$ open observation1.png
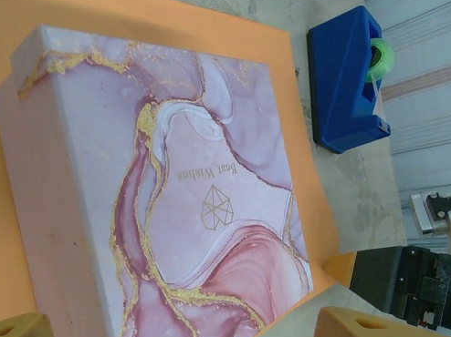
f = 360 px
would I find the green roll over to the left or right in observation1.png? right
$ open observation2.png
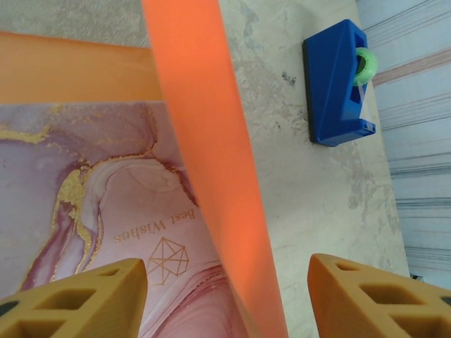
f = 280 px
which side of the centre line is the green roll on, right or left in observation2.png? right
